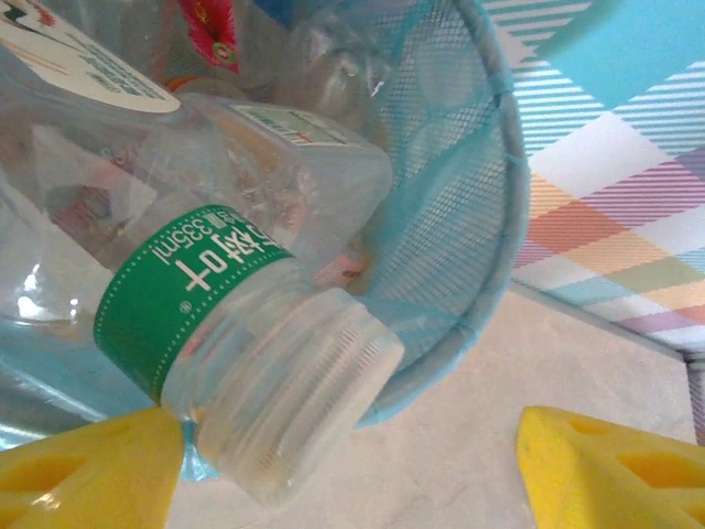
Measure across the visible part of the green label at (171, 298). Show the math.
Actual span ≈ 4.3 cm
Edges: (114, 362), (243, 219)
Apparent span = √((243 − 114)² + (362 − 219)²) = 193 px
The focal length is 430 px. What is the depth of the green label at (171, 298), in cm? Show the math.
Distance from the camera = focal length × actual span / apparent span = 430 × 4.3 / 193 = 9.6 cm
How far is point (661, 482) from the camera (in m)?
0.07
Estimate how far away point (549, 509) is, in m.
0.08
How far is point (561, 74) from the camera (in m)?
0.30
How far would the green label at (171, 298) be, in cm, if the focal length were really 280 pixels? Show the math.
Distance from the camera = focal length × actual span / apparent span = 280 × 4.3 / 193 = 6.2 cm
